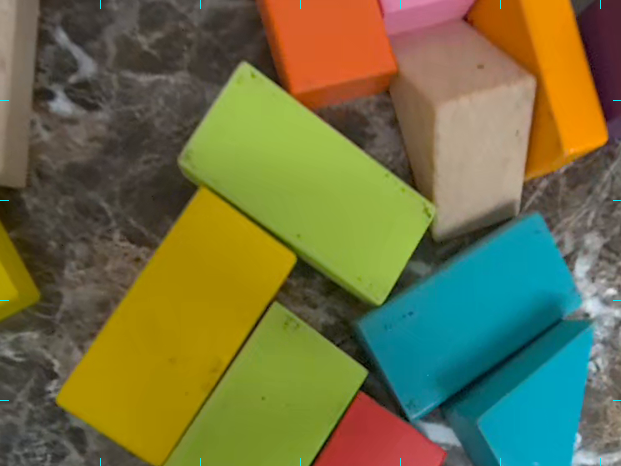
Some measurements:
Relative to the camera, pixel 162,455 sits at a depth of 5 inches.
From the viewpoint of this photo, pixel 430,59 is 6 inches away.
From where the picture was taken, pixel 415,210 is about 6 inches away.
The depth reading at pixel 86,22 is 6 inches.
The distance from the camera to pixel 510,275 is 6 inches.
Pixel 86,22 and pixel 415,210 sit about 4 inches from each other.
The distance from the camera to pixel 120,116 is 6 inches.
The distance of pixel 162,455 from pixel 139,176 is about 3 inches.
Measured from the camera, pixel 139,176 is 6 inches away.
